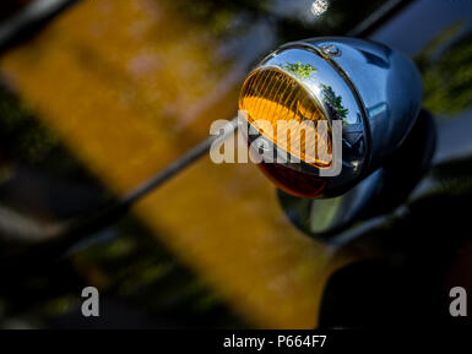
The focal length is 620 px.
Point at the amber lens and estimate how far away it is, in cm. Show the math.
Location: (291, 110)
Edge pixels: (250, 75), (330, 164)
Apparent size = √((330 - 250)² + (164 - 75)²) = 120 px
Real size ≈ 6.3 cm
Depth = focal length · real size / apparent size = 620 · 6.3 / 120 = 32.5 cm
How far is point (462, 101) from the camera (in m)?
0.392
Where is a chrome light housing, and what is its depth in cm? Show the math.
Location: (335, 97)
Edge pixels: (248, 134), (421, 85)
Apparent size = √((421 - 248)² + (134 - 85)²) = 180 px
Real size ≈ 9.7 cm
Depth = focal length · real size / apparent size = 620 · 9.7 / 180 = 33.4 cm
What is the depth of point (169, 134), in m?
0.444
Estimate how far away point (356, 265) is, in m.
0.386
